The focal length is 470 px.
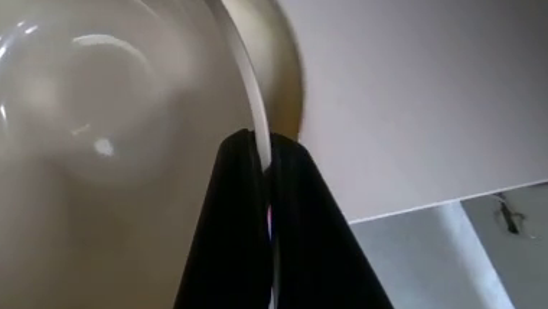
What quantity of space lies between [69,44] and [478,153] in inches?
7.01

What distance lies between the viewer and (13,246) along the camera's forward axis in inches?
7.15

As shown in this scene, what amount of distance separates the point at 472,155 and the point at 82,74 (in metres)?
0.169

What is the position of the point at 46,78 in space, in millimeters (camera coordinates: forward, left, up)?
(192, 96, 32)

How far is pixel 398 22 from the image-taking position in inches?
8.93

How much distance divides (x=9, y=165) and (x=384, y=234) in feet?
1.630

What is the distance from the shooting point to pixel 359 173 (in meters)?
0.216

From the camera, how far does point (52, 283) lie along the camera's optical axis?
0.180 metres

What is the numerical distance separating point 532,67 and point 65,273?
8.50 inches

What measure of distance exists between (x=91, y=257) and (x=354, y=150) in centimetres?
12.2

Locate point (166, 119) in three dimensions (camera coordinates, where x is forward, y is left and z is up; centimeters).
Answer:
(19.1, 4.4, 1.4)

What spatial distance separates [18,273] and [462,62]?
0.685ft

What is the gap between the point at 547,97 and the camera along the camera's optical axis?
21.3cm

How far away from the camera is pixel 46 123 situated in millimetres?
195

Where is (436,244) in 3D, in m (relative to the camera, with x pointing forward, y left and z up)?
(0.601, -0.196, -0.111)

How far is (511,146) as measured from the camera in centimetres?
21.1

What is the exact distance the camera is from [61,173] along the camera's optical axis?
197mm

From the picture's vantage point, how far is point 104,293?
179mm
